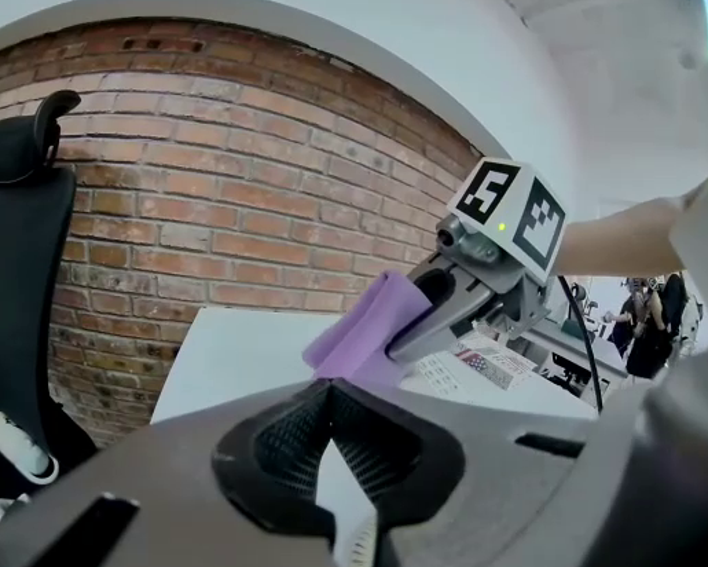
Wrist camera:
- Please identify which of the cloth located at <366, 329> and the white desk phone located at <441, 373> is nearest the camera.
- The cloth.
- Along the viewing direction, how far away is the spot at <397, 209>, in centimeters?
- About 61.0 centimeters.
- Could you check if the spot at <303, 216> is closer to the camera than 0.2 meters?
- No.
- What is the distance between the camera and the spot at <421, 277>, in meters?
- About 0.215 meters.
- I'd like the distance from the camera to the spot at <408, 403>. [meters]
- About 0.076 meters.
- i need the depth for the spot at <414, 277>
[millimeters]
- About 223 millimeters.
